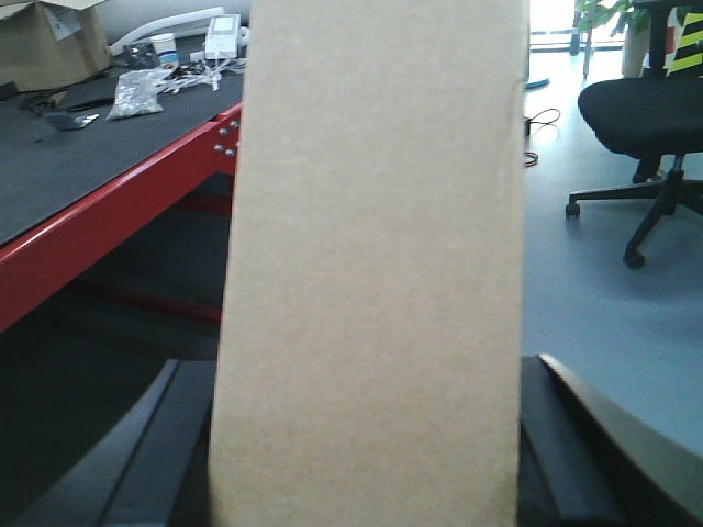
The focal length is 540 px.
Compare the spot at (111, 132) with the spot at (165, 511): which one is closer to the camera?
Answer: The spot at (165, 511), by the look of it.
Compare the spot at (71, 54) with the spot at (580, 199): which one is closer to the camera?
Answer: The spot at (71, 54), by the look of it.
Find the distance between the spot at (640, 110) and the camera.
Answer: Around 1.68 m.
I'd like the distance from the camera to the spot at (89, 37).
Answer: 1.59 m or so.
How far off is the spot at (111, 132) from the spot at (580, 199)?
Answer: ~1.60 m
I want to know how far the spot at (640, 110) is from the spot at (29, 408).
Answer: Looks like 2.08 m.
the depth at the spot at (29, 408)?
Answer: The spot at (29, 408) sits about 1.67 m away.
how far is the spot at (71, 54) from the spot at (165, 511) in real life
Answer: Close to 1.76 m.
